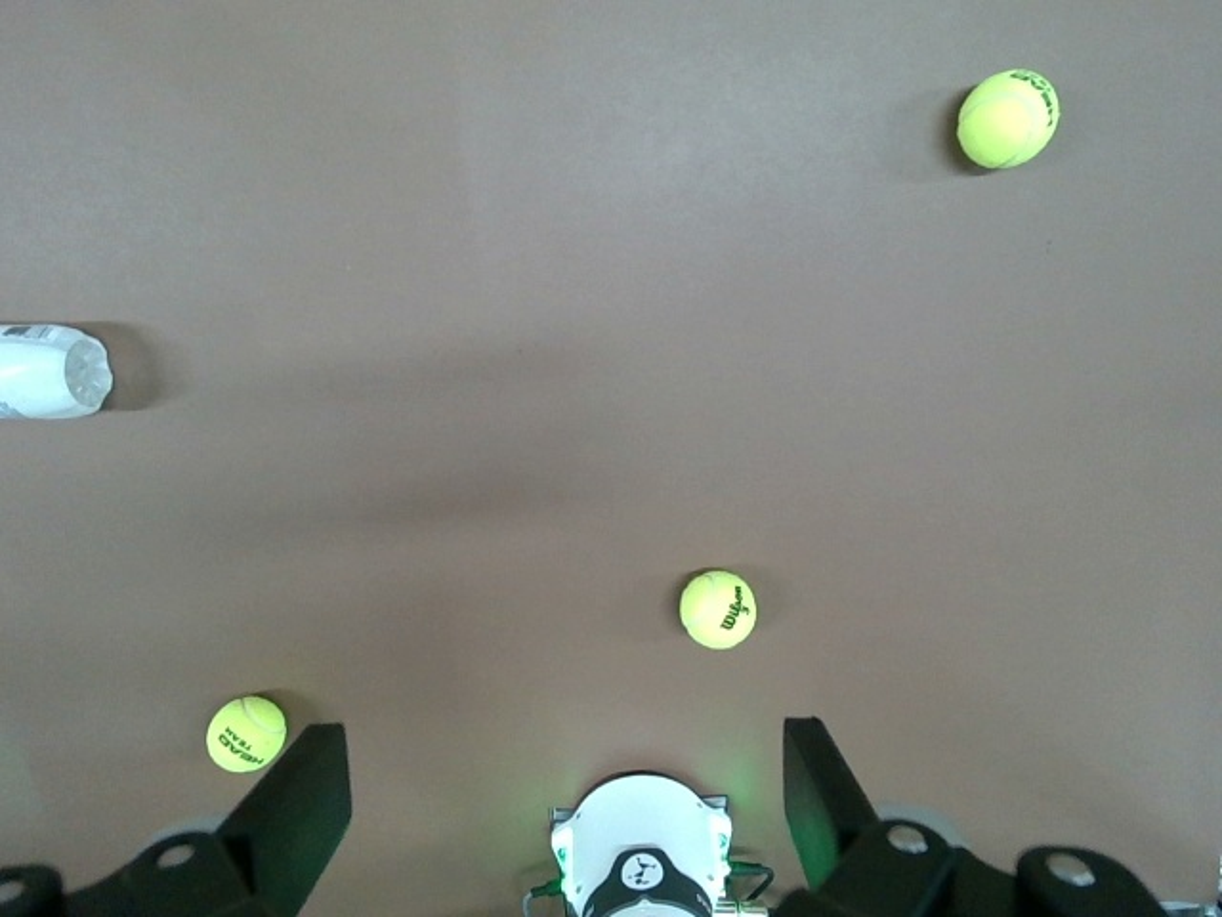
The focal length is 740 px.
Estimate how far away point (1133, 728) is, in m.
0.759
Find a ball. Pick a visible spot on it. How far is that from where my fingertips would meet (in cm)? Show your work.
Where the fingertips would meet: pixel (567, 730), depth ≈ 16.4 cm
Ball: pixel (1012, 113), depth ≈ 53.1 cm
Ahead = object depth − fingertip depth = 53.1 − 16.4 = 36.7 cm
Right of the fingertips ≈ 29.9 cm
Down from the fingertips ≈ -31.2 cm
Distance = √(ahead² + right² + down²) = √(36.7² + 29.9² + (-31.2)²) = 56.7 cm
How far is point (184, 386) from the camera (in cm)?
63.9
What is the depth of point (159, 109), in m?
0.571
